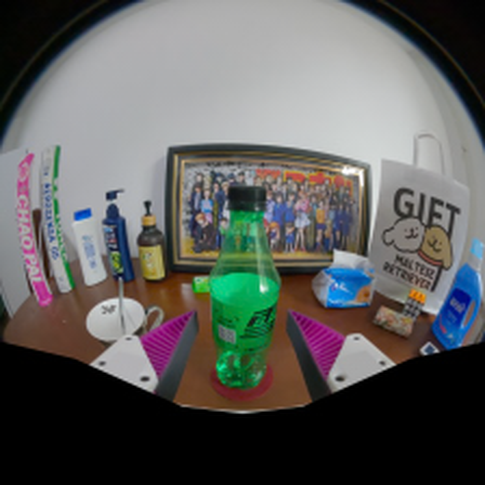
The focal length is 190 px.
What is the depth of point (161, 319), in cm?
25.3
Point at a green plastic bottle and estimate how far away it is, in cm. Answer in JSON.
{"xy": [245, 282], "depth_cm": 14.4}
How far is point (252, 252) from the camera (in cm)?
14.4
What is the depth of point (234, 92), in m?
0.453
